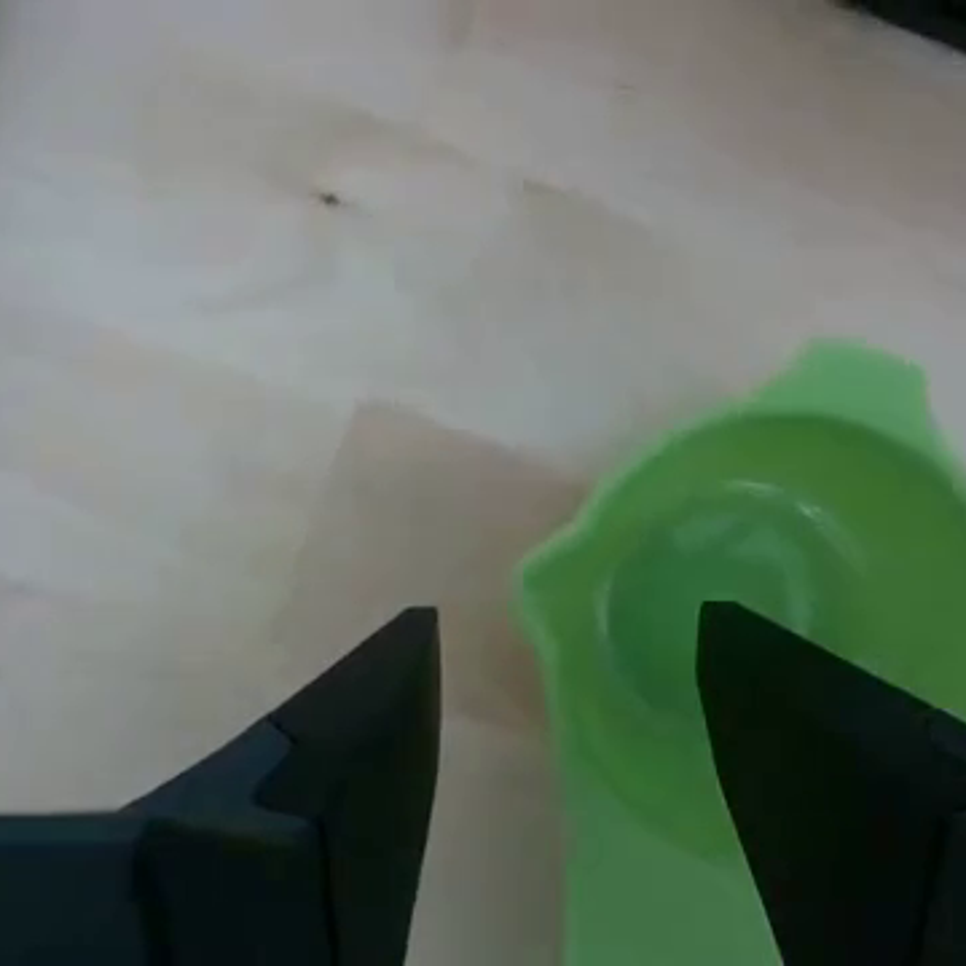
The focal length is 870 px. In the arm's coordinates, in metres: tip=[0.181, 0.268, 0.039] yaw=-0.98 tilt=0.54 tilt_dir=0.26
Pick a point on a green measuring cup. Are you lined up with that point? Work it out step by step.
Green measuring cup: at (806, 511)
Going straight down, the gripper lands at: (537, 641)
Error right in the picture ≈ 0.037 m
Error up in the picture ≈ 0.018 m
Picture right, in the arm's axes = (cos(yaw), sin(yaw)) = (cos(-0.98), sin(-0.98)) = (0.557, -0.830)
Picture up, in the arm's axes = (-sin(yaw), cos(yaw)) = (0.830, 0.557)
Move = error right · picture right + error up · picture up = 0.037 · (0.557, -0.830) + 0.018 · (0.830, 0.557) = (0.036, -0.021) m
Goal = tip + move = (0.181, 0.268) + (0.036, -0.021) = (0.217, 0.247) m
Length of the move = √(0.036² + (-0.021)²) = 0.042 m
Lined up (within 0.02 m)? 0.042 ≥ 0.02, so no
